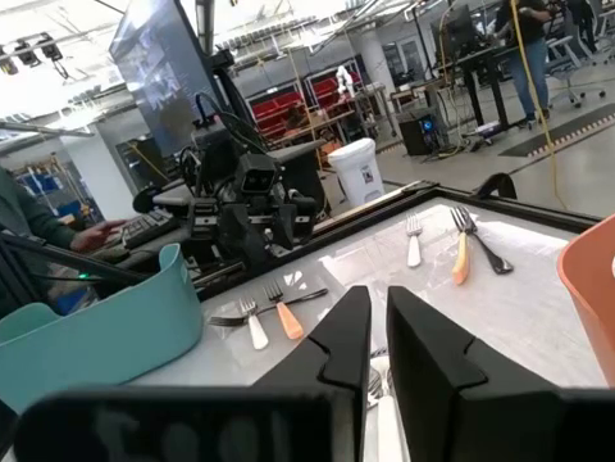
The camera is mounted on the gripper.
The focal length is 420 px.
Operator: how far is point column 560, row 384 from point column 28, row 31 in real life
Robot: 5.73m.
Operator: Estimate how far point column 387, row 204 lies from point column 554, row 175 in the physical scene.
Robot: 2.46m.
Operator: From where this photo was taken, how far away is point column 28, row 31?
Robot: 4.57m.
Operator: Between point column 387, row 134 and point column 564, row 271, what's closest to the camera?
Robot: Point column 564, row 271.
